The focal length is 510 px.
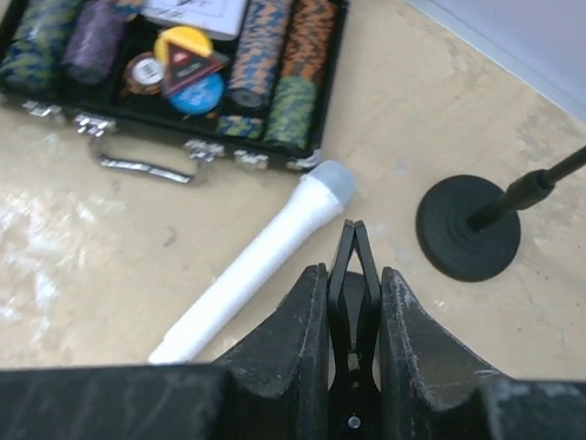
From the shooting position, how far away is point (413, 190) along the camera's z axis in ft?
1.680

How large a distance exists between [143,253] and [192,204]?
61mm

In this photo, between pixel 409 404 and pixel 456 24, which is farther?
pixel 456 24

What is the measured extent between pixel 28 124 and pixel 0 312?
0.554 ft

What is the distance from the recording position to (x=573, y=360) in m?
0.479

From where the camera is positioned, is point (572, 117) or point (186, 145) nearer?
point (186, 145)

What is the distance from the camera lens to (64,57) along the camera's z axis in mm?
474

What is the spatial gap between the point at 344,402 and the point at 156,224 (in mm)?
385

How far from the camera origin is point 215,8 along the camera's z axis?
0.515 metres

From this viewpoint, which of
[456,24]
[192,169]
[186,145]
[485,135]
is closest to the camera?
[186,145]

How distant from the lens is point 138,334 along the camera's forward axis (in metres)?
0.458

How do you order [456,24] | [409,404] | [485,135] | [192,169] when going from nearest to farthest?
[409,404] → [192,169] → [485,135] → [456,24]

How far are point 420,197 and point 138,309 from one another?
0.932ft

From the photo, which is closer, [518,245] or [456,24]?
[518,245]

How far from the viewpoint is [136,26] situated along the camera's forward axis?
0.508 m

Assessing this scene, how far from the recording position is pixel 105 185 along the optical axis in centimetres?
48.9

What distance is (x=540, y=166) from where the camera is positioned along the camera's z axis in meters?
0.531

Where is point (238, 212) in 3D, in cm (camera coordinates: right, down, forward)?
(-4.9, -0.7, 49.2)

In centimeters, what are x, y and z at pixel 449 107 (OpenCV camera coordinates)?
(17.1, -12.2, 54.1)

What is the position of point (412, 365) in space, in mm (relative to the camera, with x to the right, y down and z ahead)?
(19, 24, 81)

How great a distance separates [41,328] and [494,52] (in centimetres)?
53.4

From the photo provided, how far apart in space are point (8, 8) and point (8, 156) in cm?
13.1

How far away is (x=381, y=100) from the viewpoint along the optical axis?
53.6cm
